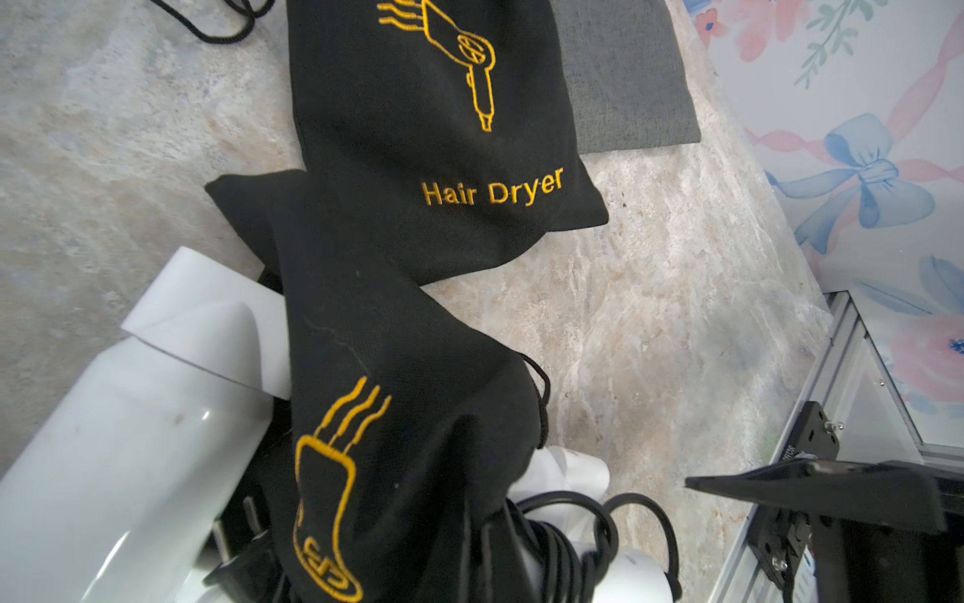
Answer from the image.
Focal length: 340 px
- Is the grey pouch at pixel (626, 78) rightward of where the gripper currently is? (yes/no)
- Yes
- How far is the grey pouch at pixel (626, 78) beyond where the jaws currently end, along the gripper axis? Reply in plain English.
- The gripper's remaining advance to be level with the grey pouch at pixel (626, 78) is 0.317 m.
